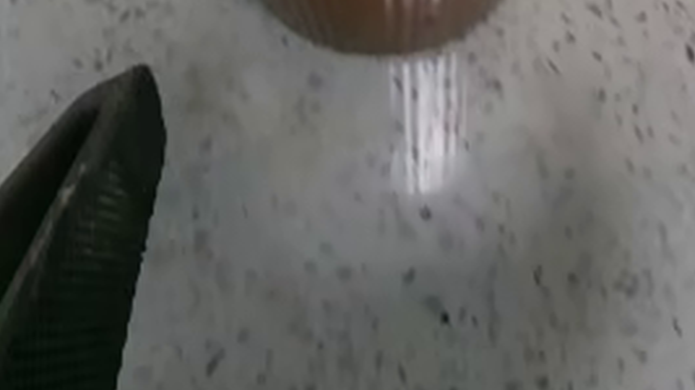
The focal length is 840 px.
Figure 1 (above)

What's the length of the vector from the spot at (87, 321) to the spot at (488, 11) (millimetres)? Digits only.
127
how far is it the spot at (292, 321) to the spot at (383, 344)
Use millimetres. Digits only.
20
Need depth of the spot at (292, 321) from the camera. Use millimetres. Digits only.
185
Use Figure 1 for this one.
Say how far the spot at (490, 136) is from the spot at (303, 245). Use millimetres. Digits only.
49
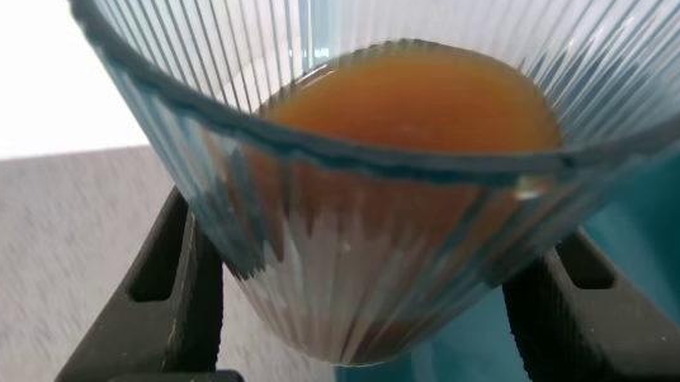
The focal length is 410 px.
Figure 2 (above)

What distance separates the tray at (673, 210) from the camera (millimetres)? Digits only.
245
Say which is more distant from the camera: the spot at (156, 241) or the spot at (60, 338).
spot at (60, 338)
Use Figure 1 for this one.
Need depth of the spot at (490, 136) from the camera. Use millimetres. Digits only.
192
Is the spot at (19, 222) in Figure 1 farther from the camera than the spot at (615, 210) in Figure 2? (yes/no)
No
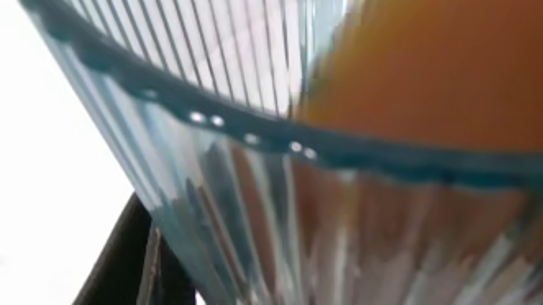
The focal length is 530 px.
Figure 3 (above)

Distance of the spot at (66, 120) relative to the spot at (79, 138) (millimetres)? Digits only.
22
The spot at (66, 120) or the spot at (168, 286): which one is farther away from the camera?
spot at (66, 120)
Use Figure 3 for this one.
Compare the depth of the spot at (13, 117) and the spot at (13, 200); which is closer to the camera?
spot at (13, 117)
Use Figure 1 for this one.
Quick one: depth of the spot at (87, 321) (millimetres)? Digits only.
96
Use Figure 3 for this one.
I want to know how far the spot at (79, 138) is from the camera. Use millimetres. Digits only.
462
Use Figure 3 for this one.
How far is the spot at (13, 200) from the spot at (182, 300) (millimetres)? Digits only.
490
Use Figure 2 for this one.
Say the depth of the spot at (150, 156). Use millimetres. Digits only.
407
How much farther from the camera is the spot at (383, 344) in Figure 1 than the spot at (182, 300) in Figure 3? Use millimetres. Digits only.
90
